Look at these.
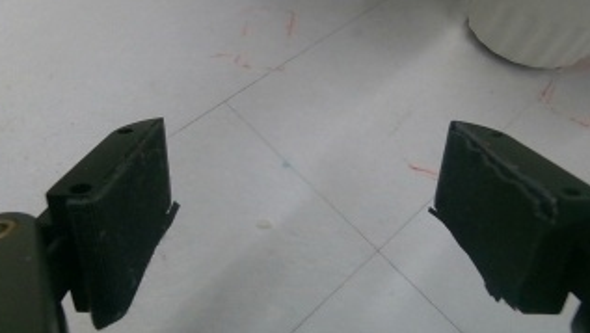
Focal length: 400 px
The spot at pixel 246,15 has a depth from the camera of 21 centimeters.
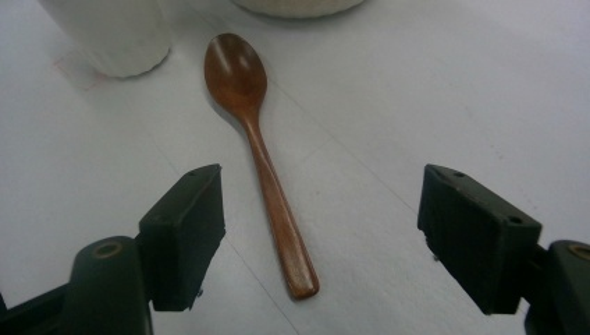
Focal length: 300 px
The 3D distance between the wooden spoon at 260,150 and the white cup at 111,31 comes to 12 centimeters.
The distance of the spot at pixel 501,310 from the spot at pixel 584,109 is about 22 centimeters.
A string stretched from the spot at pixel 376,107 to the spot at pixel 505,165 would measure 9 centimeters.
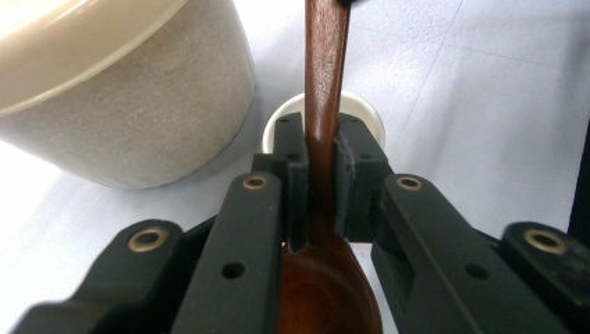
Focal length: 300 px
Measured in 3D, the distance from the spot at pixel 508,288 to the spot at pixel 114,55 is 14 centimeters.
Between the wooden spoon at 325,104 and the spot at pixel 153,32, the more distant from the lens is the spot at pixel 153,32.
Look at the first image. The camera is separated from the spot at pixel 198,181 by 16 centimeters.
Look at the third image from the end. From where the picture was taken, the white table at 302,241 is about 15 centimeters away.
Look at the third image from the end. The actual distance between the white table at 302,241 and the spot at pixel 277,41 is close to 10 centimeters.
